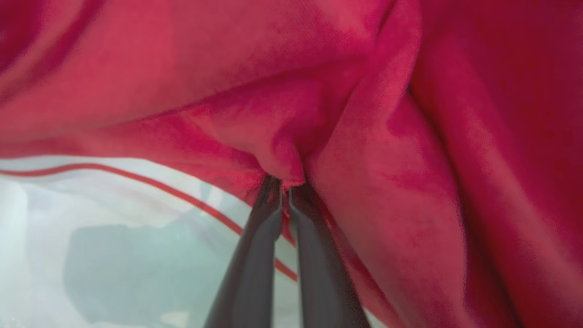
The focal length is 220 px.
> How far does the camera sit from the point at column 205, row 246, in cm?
11 centimeters.
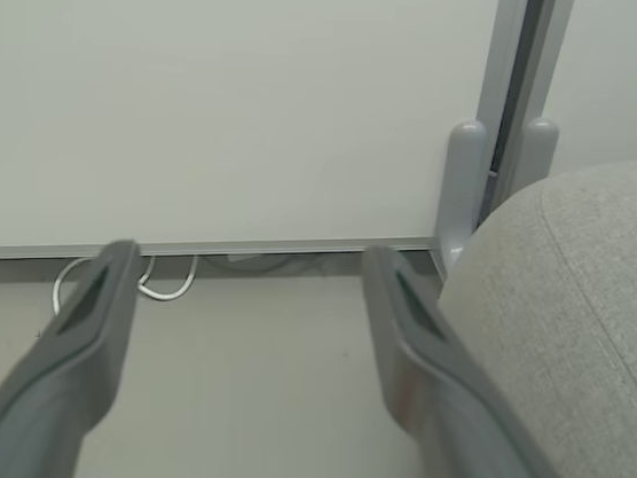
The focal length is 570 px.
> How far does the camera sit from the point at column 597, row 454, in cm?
23 centimeters.
